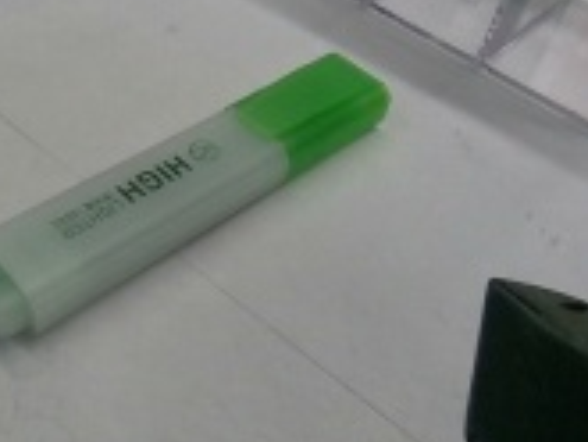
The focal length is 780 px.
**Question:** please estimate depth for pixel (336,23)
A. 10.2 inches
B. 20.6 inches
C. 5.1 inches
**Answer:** A. 10.2 inches

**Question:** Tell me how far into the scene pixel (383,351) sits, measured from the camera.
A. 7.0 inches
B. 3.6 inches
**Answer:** A. 7.0 inches

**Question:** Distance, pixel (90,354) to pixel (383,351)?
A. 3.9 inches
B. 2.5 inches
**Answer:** B. 2.5 inches

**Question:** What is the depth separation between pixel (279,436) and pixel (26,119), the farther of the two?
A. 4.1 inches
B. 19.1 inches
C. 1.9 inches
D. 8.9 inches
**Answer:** C. 1.9 inches

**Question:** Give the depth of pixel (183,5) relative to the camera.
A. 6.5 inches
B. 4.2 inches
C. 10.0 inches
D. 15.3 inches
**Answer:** C. 10.0 inches

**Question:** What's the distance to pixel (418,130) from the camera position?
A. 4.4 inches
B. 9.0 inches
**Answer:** B. 9.0 inches

